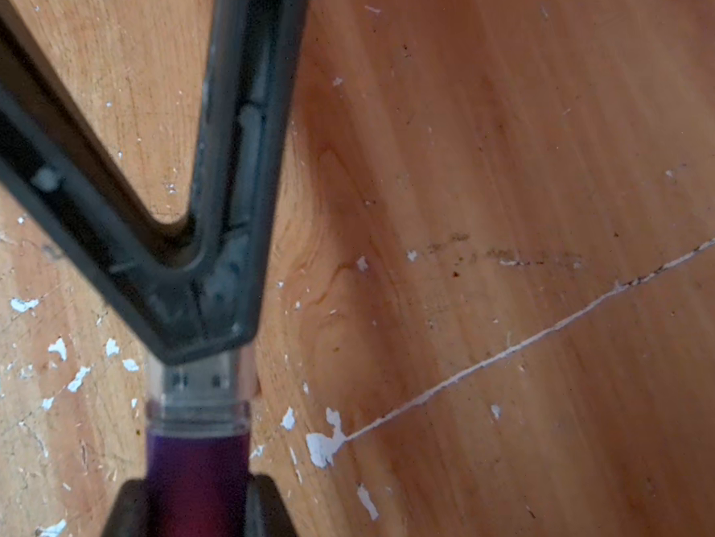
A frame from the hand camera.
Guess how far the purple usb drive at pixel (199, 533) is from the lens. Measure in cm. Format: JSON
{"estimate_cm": 9.2}
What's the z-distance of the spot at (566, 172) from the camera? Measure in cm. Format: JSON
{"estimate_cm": 23.7}
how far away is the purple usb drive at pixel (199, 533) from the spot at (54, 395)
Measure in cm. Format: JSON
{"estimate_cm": 9.9}
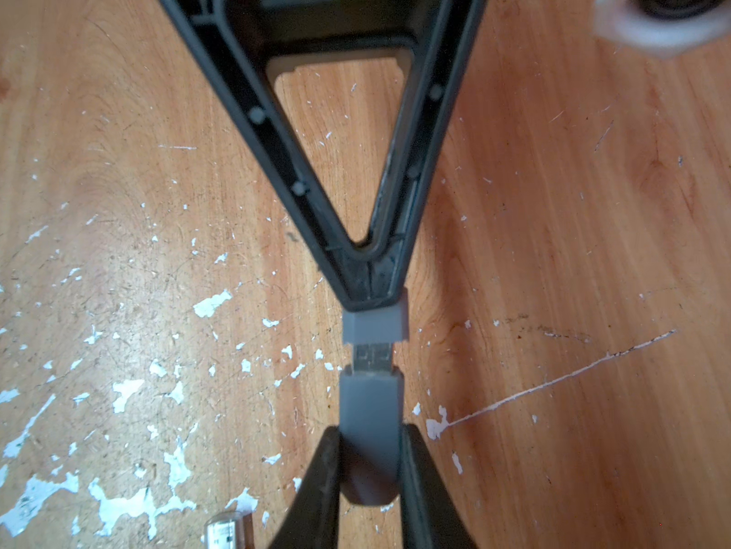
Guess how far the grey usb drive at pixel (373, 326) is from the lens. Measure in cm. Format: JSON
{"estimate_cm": 9.2}
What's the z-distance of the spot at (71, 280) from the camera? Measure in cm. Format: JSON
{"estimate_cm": 17.1}
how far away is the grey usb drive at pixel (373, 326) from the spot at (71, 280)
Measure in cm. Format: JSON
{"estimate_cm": 18.1}
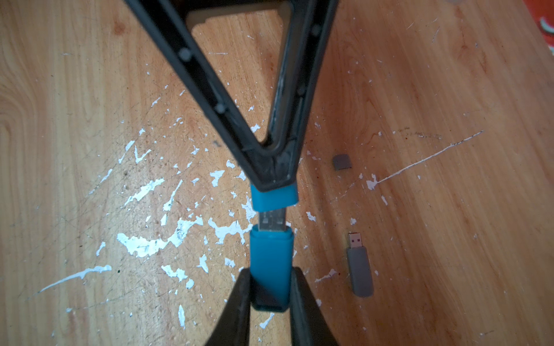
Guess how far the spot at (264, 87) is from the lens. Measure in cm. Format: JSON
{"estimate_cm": 22.0}
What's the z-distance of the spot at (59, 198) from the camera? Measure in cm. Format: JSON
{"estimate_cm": 17.1}
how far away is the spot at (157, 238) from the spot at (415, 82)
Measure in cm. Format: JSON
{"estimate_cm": 34.3}
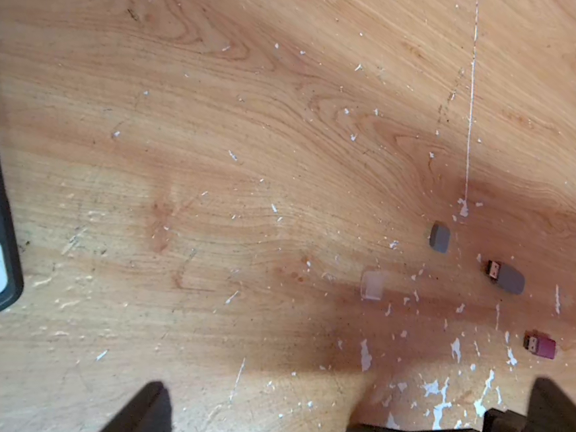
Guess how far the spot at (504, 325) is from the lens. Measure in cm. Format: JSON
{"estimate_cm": 38.9}
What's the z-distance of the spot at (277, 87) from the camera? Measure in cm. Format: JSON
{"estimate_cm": 26.5}
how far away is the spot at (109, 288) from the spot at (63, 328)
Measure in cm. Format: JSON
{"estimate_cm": 2.3}
